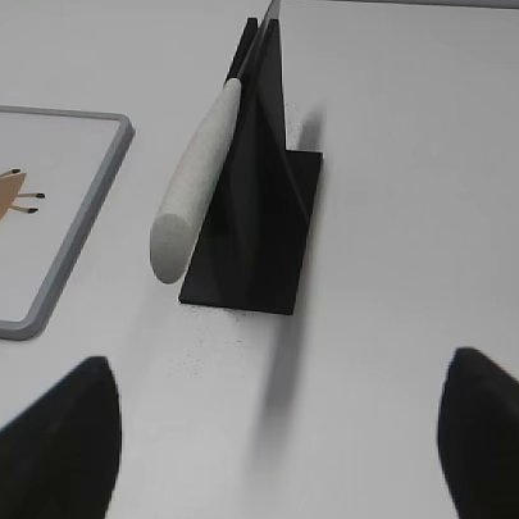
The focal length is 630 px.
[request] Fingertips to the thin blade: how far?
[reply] 13.9 in
